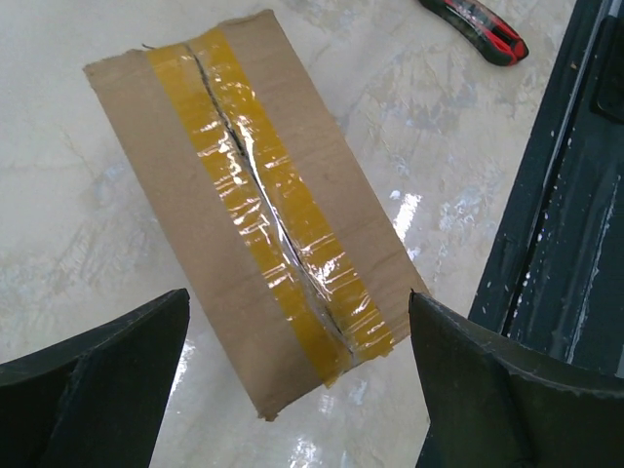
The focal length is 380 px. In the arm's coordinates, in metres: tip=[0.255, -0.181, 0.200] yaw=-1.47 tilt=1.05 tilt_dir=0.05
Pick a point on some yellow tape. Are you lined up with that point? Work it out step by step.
Yellow tape: pixel (356, 316)
Where the gripper would land, going straight down: (292, 303)
Offset right in the picture ≈ 0.034 m
Offset up in the picture ≈ -0.006 m
Picture right, in the arm's axes = (cos(yaw), sin(yaw)) = (cos(-1.47), sin(-1.47)) = (0.101, -0.995)
Picture up, in the arm's axes = (-sin(yaw), cos(yaw)) = (0.995, 0.101)
Move = offset right × picture right + offset up × picture up = 0.034 × (0.101, -0.995) + (-0.006) × (0.995, 0.101) = (-0.003, -0.034) m
Target = tip + move = (0.255, -0.181) + (-0.003, -0.034) = (0.252, -0.215) m
Length of the move = √((-0.003)² + (-0.034)²) = 0.034 m
Lined up (within 0.02 m)? 0.034 ≥ 0.02, so no
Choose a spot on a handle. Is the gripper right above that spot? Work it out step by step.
Handle: pixel (501, 46)
Where the gripper would land, going straight down: (292, 303)
Offset right in the picture ≈ 0.218 m
Offset up in the picture ≈ 0.267 m
Picture right, in the arm's axes = (cos(yaw), sin(yaw)) = (cos(-1.47), sin(-1.47)) = (0.101, -0.995)
Picture up, in the arm's axes = (-sin(yaw), cos(yaw)) = (0.995, 0.101)
Move = offset right × picture right + offset up × picture up = 0.218 × (0.101, -0.995) + 0.267 × (0.995, 0.101) = (0.288, -0.190) m
Target = tip + move = (0.255, -0.181) + (0.288, -0.190) = (0.543, -0.371) m
Length of the move = √(0.288² + (-0.190)²) = 0.345 m
Lined up (within 0.02 m)? 0.345 ≥ 0.02, so no
